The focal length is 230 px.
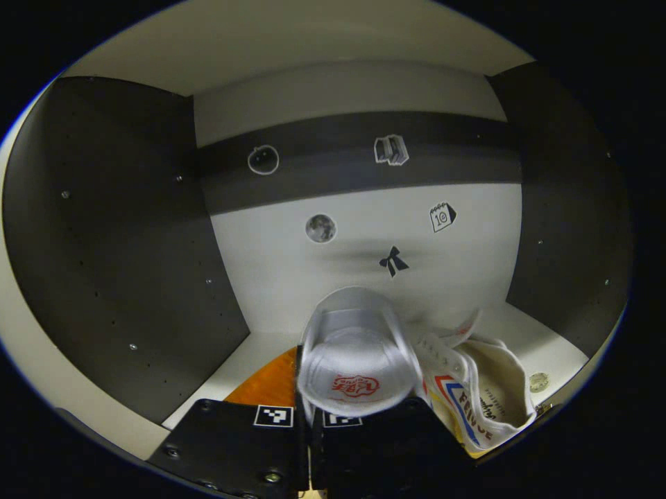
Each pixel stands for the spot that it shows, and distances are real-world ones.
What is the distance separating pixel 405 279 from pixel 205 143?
361mm

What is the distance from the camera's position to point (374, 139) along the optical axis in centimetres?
24.0

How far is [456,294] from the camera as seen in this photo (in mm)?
308

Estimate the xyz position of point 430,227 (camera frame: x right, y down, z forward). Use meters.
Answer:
(0.131, -0.033, 0.276)

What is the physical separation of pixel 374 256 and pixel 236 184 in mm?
213

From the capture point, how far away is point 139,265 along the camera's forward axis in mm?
147

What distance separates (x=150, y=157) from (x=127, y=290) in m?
0.159

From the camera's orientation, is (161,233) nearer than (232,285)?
Yes

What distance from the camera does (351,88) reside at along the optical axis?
0.695ft

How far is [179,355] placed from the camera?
0.562 ft

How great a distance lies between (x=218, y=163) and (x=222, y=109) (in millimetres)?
96

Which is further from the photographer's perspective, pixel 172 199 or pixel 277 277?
pixel 277 277

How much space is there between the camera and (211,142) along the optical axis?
0.242 m

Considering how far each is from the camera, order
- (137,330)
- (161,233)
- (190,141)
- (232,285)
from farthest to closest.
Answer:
(232,285) > (190,141) > (161,233) > (137,330)

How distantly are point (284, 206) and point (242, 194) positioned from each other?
6.0 centimetres

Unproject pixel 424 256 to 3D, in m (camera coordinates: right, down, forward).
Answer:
(0.128, 0.010, 0.289)

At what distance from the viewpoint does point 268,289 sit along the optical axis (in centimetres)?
31.2

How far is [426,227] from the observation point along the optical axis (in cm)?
27.6

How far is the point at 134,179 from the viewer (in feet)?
0.458

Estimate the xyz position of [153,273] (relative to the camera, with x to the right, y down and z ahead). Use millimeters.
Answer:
(-177, 27, 166)

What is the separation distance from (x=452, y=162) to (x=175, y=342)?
41.4cm

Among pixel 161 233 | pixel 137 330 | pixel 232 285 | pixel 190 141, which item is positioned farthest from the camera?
pixel 232 285

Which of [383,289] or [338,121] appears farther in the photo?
[383,289]
